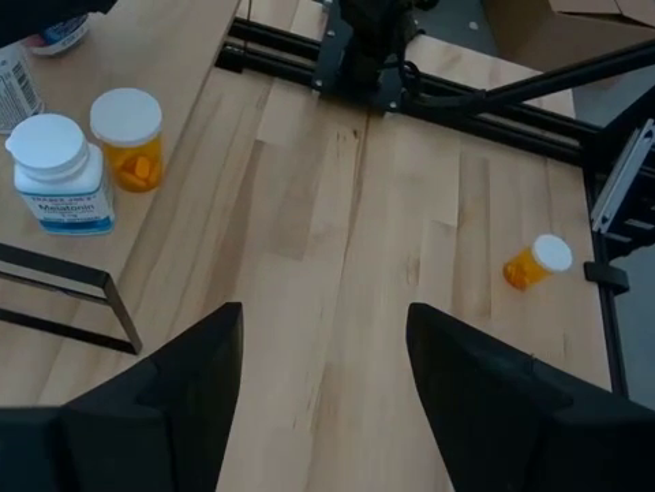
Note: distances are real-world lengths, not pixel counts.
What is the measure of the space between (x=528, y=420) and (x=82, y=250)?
12.11 inches

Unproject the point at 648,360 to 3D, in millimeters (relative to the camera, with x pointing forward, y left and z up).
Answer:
(1629, -1126, -401)

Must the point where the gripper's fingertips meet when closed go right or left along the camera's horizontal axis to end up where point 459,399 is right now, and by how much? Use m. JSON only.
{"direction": "right", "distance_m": 0.023}

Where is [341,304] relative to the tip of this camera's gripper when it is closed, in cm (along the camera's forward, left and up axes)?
(38.4, -1.4, -4.4)

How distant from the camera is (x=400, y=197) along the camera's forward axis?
58.2 cm

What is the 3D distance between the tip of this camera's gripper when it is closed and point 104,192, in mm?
229

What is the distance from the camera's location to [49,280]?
0.267 meters

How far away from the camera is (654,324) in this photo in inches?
67.27

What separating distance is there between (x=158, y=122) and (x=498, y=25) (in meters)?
2.377

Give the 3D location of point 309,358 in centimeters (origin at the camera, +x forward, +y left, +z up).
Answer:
(45.7, 2.0, -11.7)

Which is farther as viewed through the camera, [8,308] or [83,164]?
[8,308]

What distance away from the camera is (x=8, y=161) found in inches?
12.26

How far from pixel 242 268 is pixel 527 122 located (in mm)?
494

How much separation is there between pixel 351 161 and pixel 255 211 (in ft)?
0.497

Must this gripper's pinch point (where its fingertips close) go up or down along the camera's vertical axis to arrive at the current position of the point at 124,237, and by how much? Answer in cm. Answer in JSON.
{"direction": "up", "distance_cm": 2.7}

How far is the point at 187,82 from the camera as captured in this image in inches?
15.24

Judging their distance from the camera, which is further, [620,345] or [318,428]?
[620,345]

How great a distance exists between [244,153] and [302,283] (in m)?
0.184

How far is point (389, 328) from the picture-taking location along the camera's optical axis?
49.5 centimetres

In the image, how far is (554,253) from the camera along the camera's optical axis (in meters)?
0.514

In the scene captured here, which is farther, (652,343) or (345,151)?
(652,343)

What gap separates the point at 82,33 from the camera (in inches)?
14.67

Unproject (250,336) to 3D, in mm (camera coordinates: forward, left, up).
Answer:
(451, 80, -94)

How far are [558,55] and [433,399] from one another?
7.650 feet

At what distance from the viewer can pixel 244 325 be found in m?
0.455

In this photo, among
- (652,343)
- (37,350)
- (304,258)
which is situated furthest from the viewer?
(652,343)

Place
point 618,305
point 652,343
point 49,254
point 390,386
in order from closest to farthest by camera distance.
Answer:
1. point 49,254
2. point 390,386
3. point 618,305
4. point 652,343
